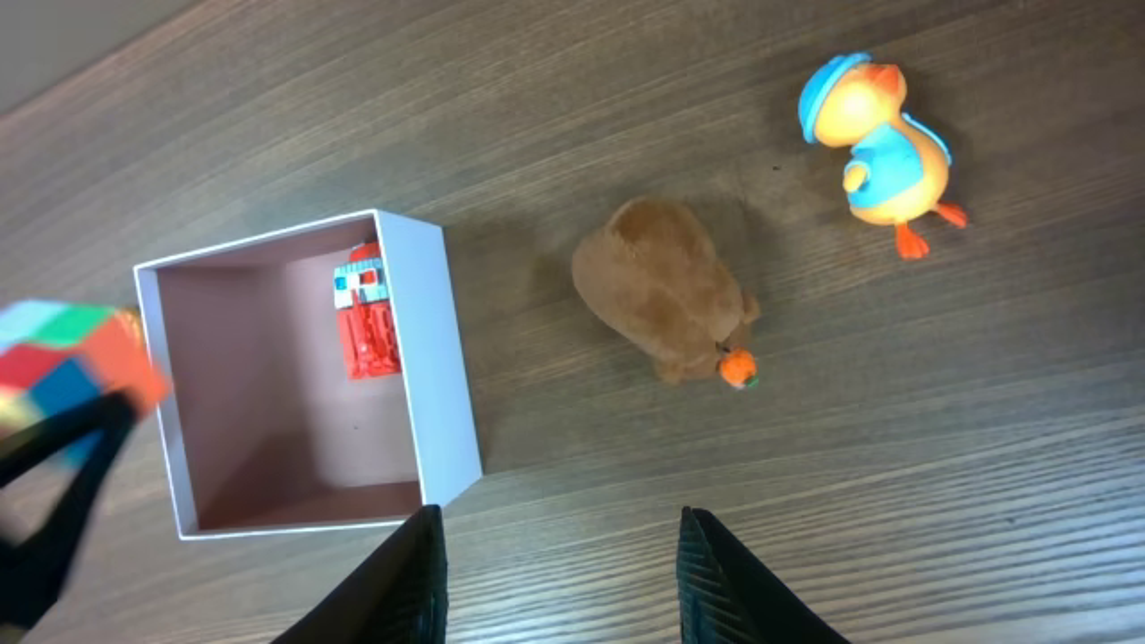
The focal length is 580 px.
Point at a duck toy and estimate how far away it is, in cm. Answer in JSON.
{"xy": [897, 172], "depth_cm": 31.7}
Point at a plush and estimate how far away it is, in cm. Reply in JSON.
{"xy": [657, 287], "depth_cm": 31.5}
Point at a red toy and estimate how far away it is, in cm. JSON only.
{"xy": [371, 358], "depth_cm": 37.7}
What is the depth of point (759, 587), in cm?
6.7
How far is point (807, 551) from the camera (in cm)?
38.3
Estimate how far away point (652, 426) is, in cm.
40.4
